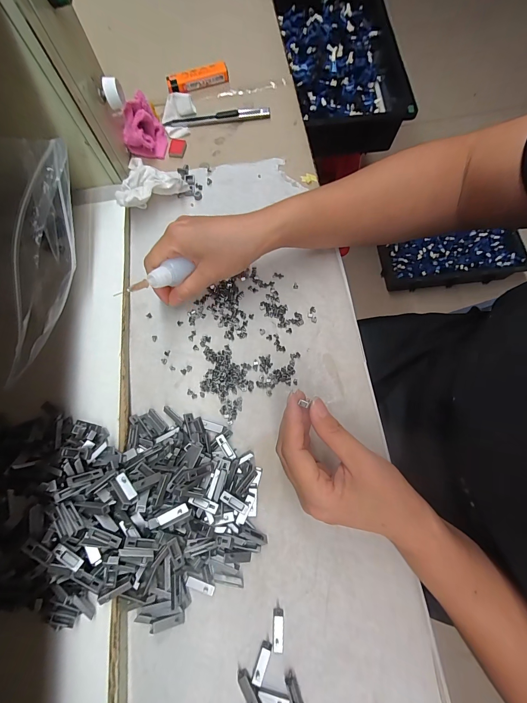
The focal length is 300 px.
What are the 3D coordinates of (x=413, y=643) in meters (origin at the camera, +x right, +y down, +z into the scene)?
(0.109, 0.213, 0.219)

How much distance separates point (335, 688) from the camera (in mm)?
214

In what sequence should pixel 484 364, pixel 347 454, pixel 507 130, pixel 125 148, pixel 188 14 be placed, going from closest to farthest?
pixel 347 454, pixel 484 364, pixel 507 130, pixel 125 148, pixel 188 14

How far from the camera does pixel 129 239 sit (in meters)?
0.327

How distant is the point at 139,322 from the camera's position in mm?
305

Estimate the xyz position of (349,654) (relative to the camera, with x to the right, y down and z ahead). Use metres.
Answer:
(0.063, 0.223, 0.220)

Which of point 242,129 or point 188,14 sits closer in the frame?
point 242,129

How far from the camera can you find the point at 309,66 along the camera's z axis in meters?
0.623

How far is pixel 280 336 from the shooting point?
296mm

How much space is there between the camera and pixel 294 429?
204mm

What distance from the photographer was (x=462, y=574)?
0.664 feet

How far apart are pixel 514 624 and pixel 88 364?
1.238ft

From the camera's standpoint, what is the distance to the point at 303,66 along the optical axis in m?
0.621

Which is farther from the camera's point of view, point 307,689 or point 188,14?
point 188,14

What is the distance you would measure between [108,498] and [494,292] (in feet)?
4.116

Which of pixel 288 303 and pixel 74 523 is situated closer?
pixel 74 523

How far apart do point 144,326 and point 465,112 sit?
1753mm

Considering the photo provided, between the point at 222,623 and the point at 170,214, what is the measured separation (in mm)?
393

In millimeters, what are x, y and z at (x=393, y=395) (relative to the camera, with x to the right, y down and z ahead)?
(146, 50, 342)

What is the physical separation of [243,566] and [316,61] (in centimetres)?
86.7

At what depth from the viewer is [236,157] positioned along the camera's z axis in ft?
1.216

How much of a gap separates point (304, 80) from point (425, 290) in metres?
0.765

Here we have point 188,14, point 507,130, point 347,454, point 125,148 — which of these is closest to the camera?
point 347,454
